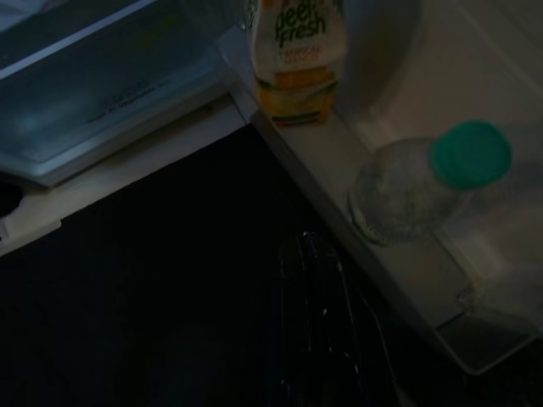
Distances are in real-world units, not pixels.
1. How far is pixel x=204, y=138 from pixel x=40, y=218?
Around 9.1 inches.
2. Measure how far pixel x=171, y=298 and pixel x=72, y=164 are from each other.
Roughly 8.7 inches.
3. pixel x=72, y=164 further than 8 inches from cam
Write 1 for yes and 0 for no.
1
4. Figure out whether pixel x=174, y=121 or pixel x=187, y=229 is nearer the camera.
Looks like pixel x=187, y=229.
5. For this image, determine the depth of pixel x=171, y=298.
That's 14.8 inches.
